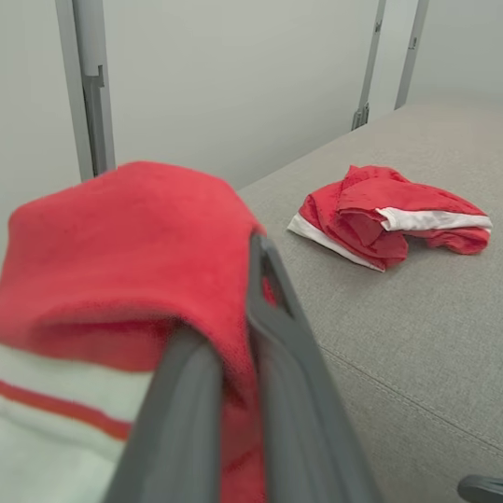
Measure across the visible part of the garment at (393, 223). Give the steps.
Actual size ≈ 19.2 cm
Endpoints: (314, 191), (465, 253)
Size in pixels = √((465 − 314)² + (253 − 191)²) = 163 px
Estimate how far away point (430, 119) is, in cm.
100.2
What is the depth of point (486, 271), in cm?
51.9
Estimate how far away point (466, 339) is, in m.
0.43
